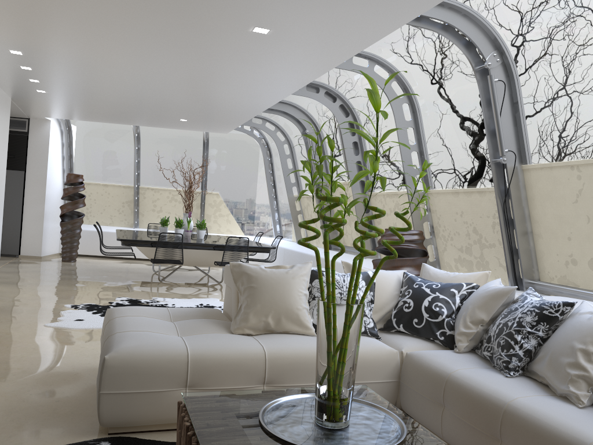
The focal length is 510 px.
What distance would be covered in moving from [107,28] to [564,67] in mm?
4049

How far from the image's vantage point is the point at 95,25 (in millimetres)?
4750

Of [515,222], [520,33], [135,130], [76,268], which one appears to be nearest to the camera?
[520,33]

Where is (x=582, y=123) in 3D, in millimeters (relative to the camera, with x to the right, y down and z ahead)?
(2337, -811, 4191)

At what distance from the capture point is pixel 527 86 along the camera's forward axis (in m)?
4.63

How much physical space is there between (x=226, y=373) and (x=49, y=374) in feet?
5.31

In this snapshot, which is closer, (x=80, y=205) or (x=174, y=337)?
(x=174, y=337)

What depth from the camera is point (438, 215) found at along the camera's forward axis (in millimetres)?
6230

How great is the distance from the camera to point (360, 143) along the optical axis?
776cm

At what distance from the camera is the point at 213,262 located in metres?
8.73

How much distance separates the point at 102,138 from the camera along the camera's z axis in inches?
461

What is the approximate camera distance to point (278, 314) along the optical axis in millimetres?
3445

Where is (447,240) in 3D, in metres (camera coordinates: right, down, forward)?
(1.82, 0.21, 6.18)

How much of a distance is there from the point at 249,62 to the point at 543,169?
10.3 feet

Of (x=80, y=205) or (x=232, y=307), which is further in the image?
(x=80, y=205)

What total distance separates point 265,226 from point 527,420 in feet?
34.3

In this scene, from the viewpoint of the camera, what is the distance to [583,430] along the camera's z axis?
2.16 meters

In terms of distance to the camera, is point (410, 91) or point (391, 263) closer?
point (391, 263)

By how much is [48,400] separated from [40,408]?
0.14m

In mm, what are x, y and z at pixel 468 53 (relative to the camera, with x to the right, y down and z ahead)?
(1577, -1550, 4701)

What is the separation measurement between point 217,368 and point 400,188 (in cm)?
469

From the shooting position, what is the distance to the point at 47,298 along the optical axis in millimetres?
6555

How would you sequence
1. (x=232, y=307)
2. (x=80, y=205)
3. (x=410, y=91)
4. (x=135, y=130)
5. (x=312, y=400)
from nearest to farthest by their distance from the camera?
(x=312, y=400)
(x=232, y=307)
(x=410, y=91)
(x=80, y=205)
(x=135, y=130)
